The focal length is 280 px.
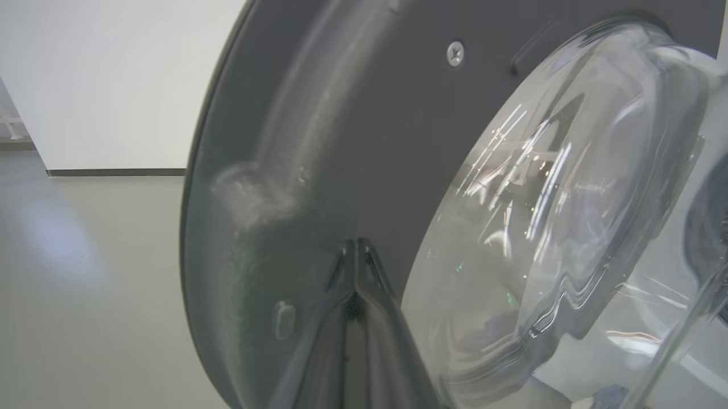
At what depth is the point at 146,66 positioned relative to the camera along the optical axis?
0.992 meters

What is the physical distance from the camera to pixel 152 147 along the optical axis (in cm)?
112.9

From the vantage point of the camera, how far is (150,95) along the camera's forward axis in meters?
1.039

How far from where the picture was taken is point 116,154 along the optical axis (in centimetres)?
111.3

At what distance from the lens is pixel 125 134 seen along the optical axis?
1.083 meters

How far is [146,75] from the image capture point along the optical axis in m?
1.006

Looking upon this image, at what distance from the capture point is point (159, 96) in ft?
3.434
